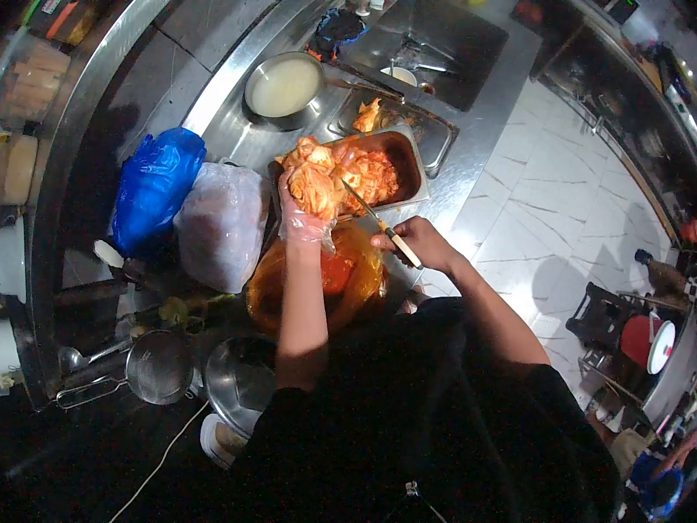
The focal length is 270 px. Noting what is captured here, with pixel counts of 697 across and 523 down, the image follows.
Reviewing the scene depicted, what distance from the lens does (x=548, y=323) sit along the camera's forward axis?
1.338m

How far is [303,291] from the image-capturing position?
42.5 cm

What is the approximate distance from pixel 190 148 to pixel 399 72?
837 mm

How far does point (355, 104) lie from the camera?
63.2 cm

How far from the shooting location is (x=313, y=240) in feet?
1.399

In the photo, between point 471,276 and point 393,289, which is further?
point 393,289

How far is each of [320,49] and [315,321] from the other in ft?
2.551

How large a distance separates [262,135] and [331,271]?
43.8 cm

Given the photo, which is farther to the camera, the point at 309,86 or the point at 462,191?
the point at 462,191

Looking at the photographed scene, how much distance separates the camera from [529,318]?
1.357m

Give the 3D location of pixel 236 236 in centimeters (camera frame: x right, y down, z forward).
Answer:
(-25.4, -5.5, 56.9)

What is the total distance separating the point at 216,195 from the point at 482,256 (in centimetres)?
135.1

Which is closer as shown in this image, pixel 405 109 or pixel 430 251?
pixel 430 251

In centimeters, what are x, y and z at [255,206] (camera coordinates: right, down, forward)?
(-21.6, -12.5, 58.5)

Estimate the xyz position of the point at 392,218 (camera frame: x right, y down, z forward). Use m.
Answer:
(0.110, -0.109, 0.664)

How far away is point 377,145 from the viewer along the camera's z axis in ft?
1.789

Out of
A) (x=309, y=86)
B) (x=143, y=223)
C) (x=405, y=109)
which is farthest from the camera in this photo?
(x=405, y=109)

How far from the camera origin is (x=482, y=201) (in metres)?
1.337

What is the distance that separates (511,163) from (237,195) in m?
1.489

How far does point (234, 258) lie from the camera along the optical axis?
581 mm

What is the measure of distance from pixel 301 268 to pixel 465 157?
506 mm

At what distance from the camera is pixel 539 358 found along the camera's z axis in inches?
11.97

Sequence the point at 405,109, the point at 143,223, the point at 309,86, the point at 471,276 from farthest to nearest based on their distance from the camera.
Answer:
the point at 405,109
the point at 309,86
the point at 143,223
the point at 471,276
